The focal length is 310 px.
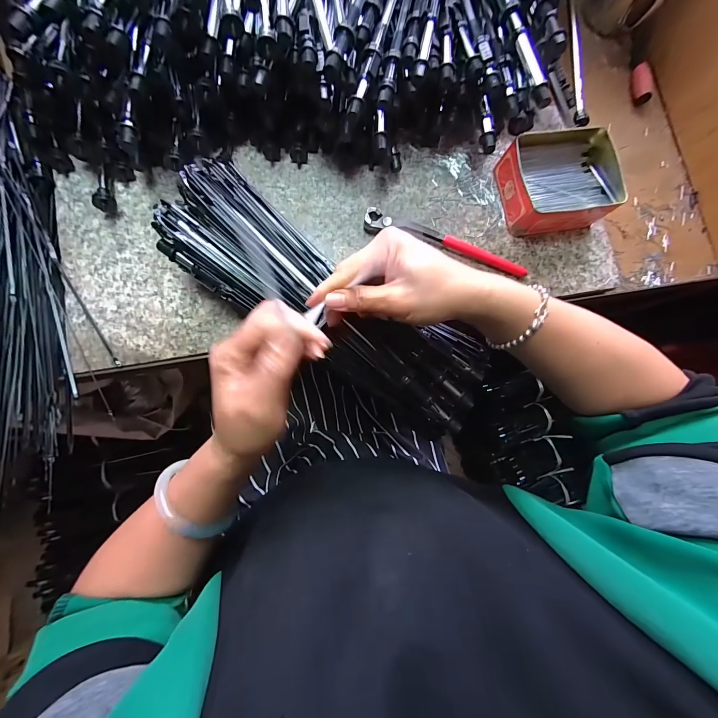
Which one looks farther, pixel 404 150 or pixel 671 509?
pixel 404 150

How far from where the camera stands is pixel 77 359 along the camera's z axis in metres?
0.317

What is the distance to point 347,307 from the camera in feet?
0.794

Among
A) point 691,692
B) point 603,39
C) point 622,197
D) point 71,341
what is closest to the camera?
point 691,692

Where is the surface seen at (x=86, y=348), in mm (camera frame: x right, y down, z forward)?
(-278, -11, 320)

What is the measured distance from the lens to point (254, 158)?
0.365 m

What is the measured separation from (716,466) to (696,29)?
0.602 metres

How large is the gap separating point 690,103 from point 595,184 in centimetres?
25.5

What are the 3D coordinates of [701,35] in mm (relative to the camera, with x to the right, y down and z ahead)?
(457, -432, 419)

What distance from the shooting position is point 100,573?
0.804 ft

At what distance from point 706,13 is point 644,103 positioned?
0.102 meters

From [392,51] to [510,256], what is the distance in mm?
240

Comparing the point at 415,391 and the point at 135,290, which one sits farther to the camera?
the point at 135,290

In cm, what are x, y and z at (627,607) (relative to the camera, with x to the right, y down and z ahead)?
(14.5, 13.4, 17.0)

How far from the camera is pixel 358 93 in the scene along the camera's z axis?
0.941ft

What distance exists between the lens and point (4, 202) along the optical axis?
313 mm

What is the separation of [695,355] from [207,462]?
1.310m

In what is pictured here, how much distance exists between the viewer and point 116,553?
0.825 feet

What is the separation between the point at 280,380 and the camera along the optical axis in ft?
0.624

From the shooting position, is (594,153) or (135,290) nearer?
(135,290)

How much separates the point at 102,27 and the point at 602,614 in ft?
1.715

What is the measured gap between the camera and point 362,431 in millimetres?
472

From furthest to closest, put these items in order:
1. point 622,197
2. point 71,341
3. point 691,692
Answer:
point 622,197
point 71,341
point 691,692
